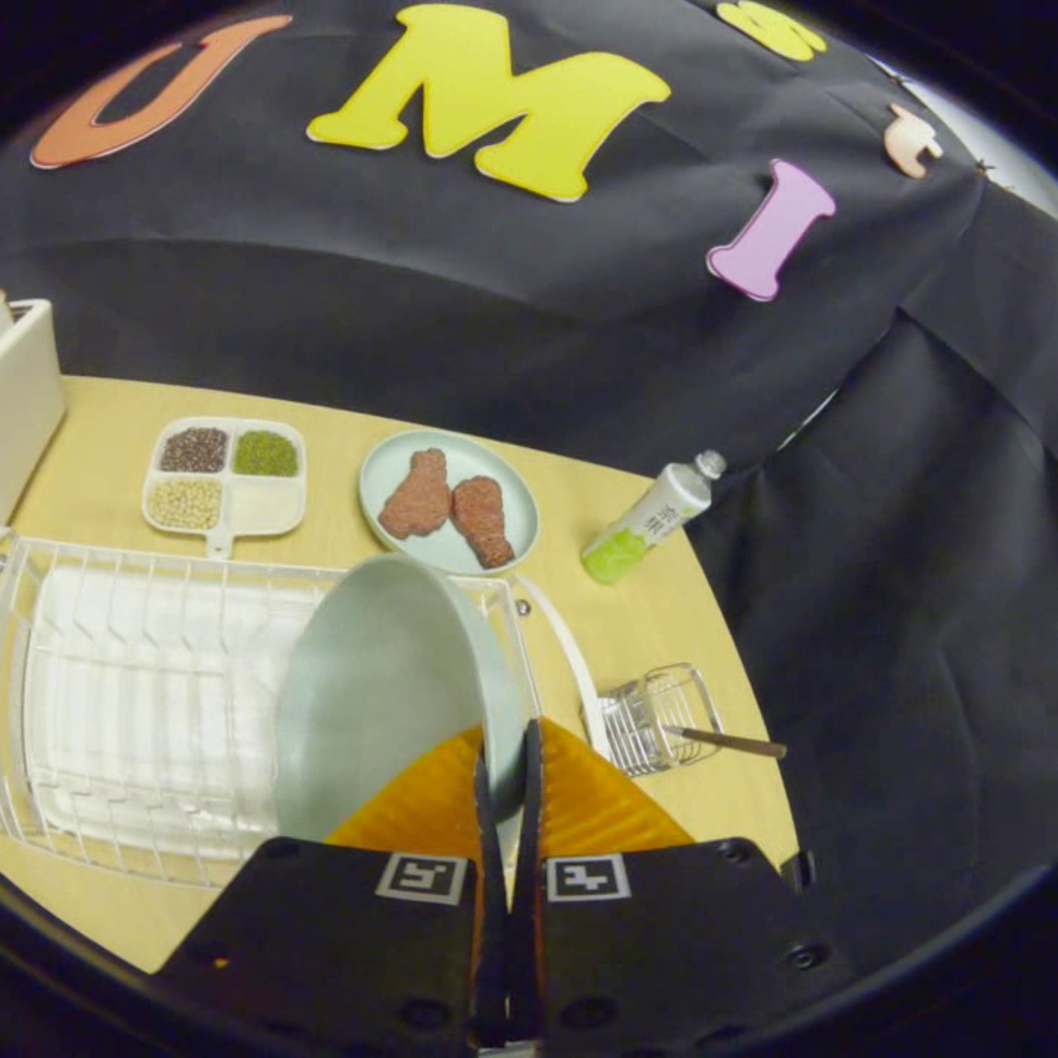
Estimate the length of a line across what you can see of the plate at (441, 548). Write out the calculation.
True span ≈ 21.3 cm
Edge pixels: (364, 464), (535, 539)
Span in the image = sqrt((535 - 364)^2 + (539 - 464)^2) = 187 px
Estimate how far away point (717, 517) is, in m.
1.057
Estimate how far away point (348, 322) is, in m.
0.518
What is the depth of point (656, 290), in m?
0.562
